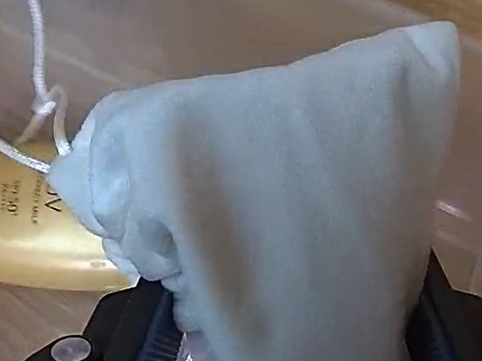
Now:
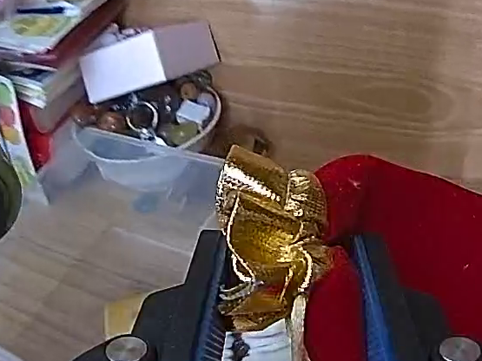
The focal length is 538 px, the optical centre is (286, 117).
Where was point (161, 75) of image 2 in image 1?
out of view
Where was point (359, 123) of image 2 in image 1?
out of view
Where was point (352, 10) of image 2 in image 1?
out of view
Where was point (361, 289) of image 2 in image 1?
on the gripper
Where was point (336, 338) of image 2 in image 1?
on the gripper
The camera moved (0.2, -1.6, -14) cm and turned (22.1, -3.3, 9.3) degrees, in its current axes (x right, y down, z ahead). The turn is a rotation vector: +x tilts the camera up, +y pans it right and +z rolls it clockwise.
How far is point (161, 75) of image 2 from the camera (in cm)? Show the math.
In image 1: out of view, so can't triangulate
Depth ≈ 33.3 cm
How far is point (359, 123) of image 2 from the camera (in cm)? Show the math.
In image 1: out of view, so can't triangulate
Depth ≈ 39.2 cm
